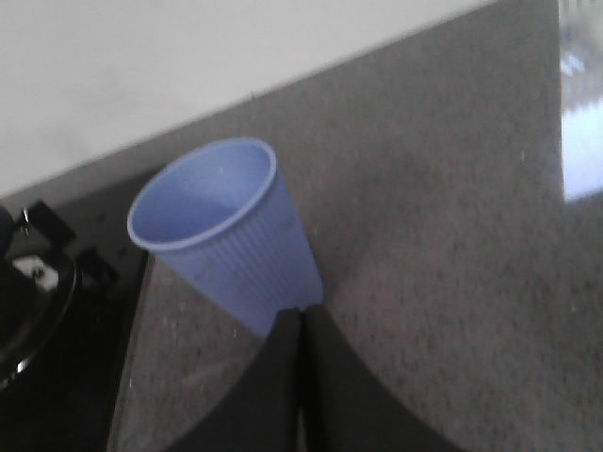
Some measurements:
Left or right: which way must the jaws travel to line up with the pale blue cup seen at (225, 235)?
Left

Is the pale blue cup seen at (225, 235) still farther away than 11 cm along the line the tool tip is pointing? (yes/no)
No

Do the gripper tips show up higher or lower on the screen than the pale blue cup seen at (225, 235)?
Lower

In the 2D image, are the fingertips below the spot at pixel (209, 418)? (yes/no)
No

